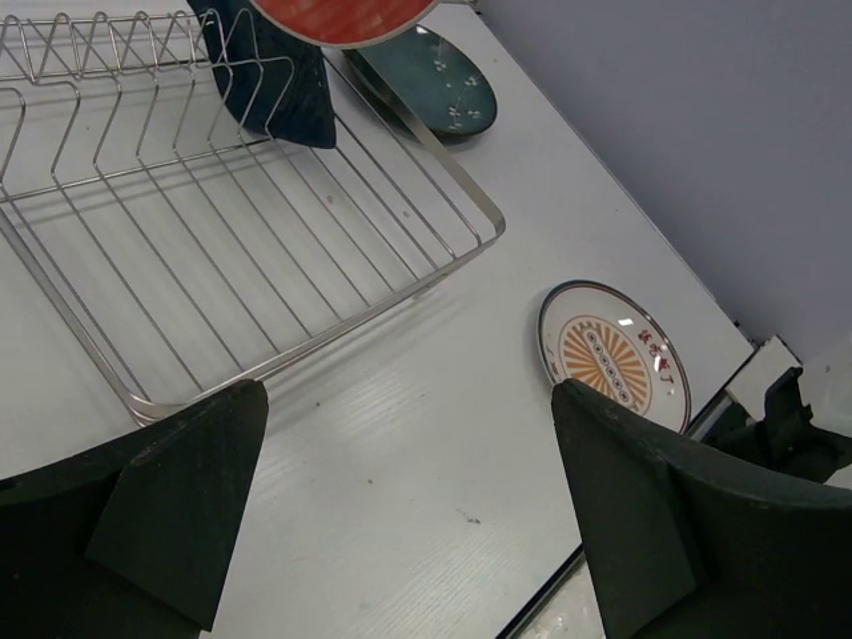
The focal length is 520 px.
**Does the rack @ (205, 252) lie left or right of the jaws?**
The rack @ (205, 252)? left.

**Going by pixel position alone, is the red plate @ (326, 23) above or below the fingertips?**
In the photo, the red plate @ (326, 23) is above the fingertips.

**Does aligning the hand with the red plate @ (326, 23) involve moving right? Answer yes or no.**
No

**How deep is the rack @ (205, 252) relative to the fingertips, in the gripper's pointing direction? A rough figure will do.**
The rack @ (205, 252) is 0.22 metres ahead.

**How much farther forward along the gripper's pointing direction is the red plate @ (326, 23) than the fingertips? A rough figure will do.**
Still 0.29 metres.

